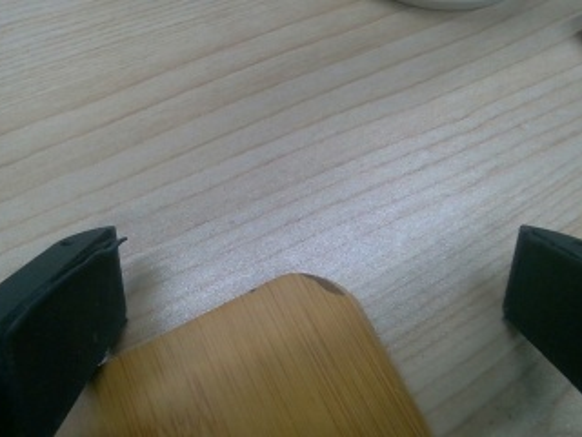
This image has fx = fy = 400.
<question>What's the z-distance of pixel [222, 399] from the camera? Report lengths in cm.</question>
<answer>approx. 8.0 cm</answer>
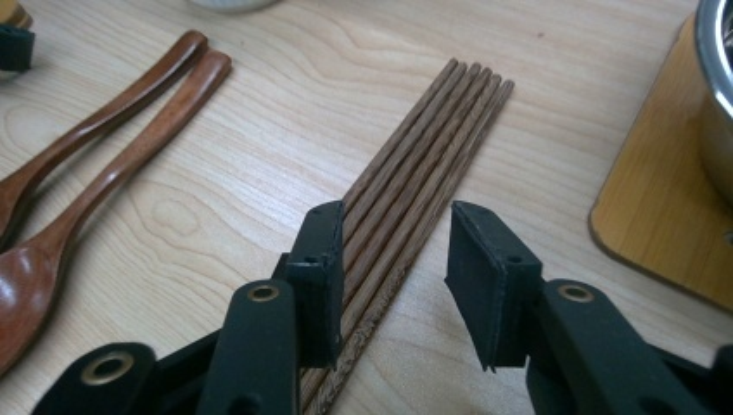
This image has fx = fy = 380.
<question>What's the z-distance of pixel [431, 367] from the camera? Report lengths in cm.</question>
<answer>approx. 12.0 cm</answer>
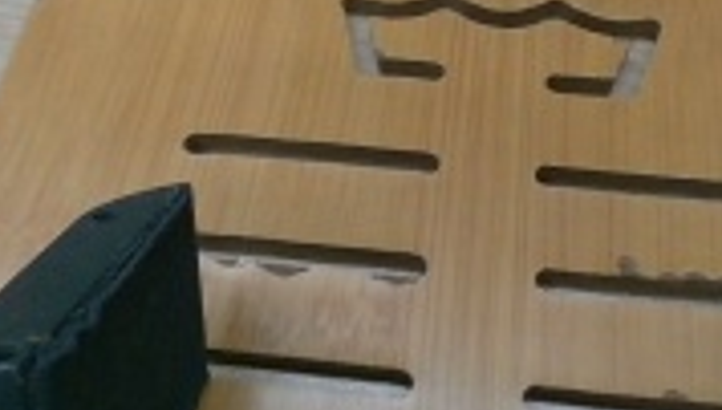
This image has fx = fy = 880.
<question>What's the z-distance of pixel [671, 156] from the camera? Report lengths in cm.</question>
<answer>approx. 10.2 cm</answer>
